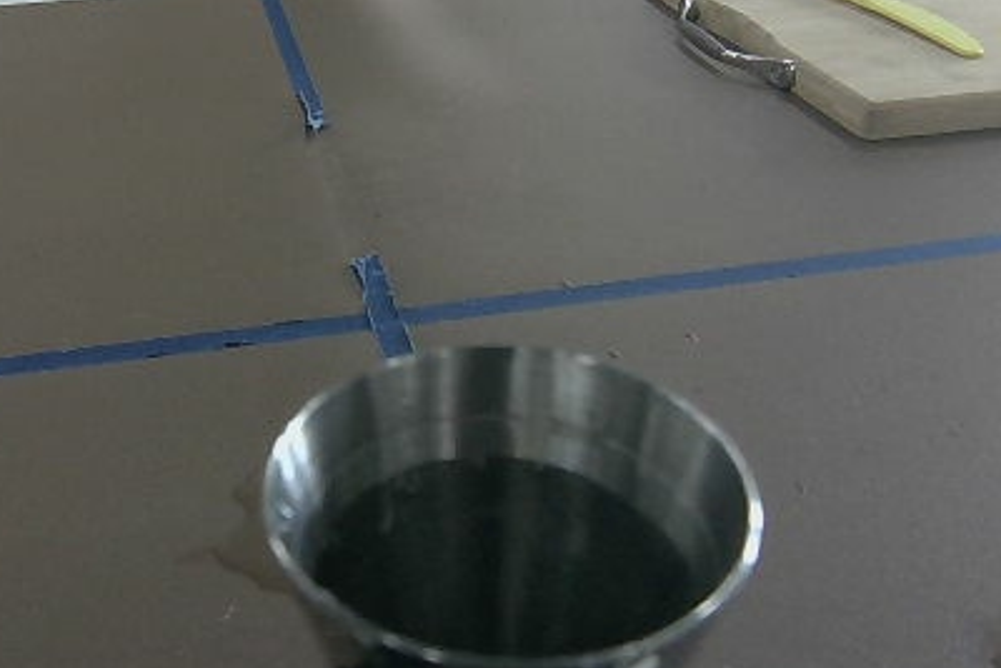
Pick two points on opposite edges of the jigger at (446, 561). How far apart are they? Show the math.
Actual size ≈ 4.9 cm
Edges: (276, 561), (759, 561)
Apparent size = 759 - 276 = 483 px
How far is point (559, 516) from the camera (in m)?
0.140
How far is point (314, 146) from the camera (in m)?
0.490
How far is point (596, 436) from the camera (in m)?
0.134
